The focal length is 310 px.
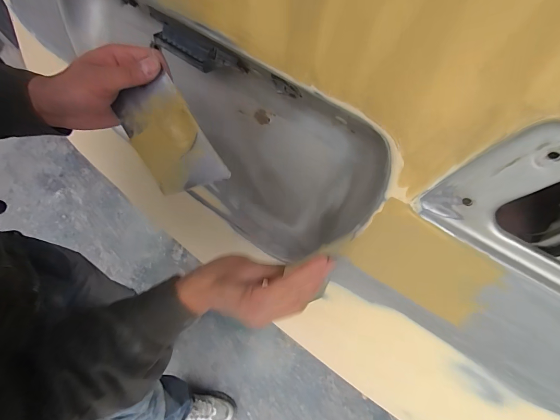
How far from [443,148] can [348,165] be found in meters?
0.138

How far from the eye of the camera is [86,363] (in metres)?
0.306

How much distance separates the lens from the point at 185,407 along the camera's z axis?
3.349ft

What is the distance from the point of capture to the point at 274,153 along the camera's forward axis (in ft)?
1.444

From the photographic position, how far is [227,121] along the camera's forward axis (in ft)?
1.509

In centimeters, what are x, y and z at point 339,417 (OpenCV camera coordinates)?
(21.7, 75.4, 111.0)

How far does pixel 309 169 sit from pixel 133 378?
0.318 metres

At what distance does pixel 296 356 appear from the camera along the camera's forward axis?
1.246 meters

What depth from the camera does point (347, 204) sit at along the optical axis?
0.404 metres

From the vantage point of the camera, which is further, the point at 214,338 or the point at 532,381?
the point at 214,338

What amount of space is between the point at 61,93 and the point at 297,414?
1.236m

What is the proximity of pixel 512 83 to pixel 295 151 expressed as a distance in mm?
252

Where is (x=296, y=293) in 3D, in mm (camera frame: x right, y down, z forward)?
(17, 84, 308)

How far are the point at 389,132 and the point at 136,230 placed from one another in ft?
4.637

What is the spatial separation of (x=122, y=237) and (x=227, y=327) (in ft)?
2.159

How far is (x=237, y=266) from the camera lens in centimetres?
31.8

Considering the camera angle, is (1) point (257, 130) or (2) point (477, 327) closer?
(2) point (477, 327)

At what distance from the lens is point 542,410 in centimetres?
36.8

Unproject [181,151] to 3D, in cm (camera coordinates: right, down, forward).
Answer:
(-9.5, -5.7, 29.6)

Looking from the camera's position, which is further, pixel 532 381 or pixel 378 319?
pixel 378 319

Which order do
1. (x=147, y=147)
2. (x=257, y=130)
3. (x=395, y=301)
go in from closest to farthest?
(x=147, y=147)
(x=395, y=301)
(x=257, y=130)

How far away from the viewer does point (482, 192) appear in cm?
26.9

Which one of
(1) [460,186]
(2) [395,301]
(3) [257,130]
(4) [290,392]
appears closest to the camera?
(1) [460,186]
